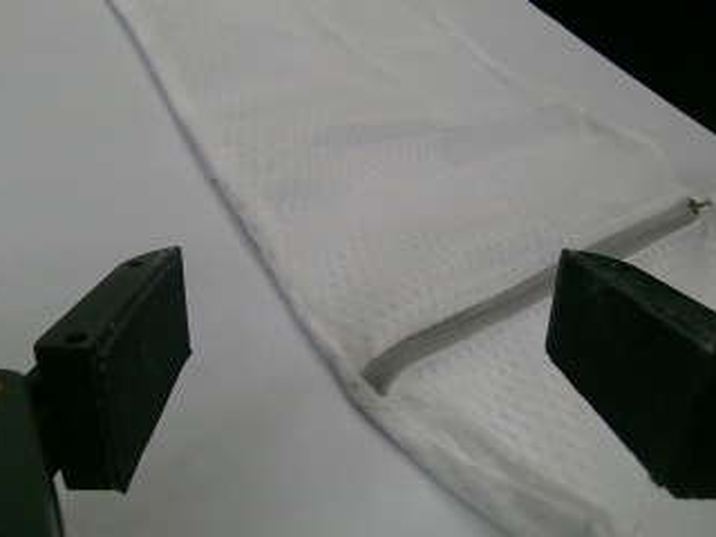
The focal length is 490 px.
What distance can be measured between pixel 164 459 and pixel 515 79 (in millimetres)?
390

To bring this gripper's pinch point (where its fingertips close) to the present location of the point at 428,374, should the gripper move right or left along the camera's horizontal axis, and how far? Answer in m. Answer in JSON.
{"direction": "right", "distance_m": 0.025}

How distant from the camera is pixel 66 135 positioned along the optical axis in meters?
0.20

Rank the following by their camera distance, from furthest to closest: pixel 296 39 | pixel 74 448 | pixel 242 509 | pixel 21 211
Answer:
pixel 296 39 > pixel 21 211 > pixel 242 509 > pixel 74 448

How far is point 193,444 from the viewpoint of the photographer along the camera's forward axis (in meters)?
0.14

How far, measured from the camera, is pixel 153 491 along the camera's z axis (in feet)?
0.42

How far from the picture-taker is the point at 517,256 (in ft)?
0.82

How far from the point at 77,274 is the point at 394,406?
119 millimetres

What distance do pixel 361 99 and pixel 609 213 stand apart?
0.17 meters

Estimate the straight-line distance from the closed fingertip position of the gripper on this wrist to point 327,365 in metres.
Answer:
0.07

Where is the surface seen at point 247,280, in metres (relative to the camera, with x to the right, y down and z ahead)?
(-0.043, 0.005, 0.184)

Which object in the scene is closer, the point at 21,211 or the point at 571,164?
the point at 21,211

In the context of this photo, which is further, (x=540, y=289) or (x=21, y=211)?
(x=540, y=289)

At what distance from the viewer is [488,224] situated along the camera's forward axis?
259 millimetres

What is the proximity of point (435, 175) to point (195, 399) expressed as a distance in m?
0.18

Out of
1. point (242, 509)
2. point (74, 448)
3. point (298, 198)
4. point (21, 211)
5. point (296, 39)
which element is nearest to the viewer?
point (74, 448)

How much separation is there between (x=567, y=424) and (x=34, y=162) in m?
0.23

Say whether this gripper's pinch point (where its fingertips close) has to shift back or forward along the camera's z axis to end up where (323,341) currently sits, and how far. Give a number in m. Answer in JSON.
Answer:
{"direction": "forward", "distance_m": 0.061}

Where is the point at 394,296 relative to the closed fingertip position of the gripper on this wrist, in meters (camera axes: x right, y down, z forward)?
(0.014, 0.004, 0.086)

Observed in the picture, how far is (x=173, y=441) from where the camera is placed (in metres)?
0.14

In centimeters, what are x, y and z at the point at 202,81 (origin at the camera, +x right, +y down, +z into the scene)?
(-8.3, -10.0, 25.3)

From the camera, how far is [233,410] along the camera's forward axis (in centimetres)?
15.2

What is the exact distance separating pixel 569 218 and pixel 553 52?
0.28m

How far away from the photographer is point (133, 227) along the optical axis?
0.594 ft

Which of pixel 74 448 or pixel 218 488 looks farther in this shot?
pixel 218 488

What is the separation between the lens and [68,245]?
16.7 cm

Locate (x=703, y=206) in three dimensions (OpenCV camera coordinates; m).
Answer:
(0.244, -0.044, 0.362)
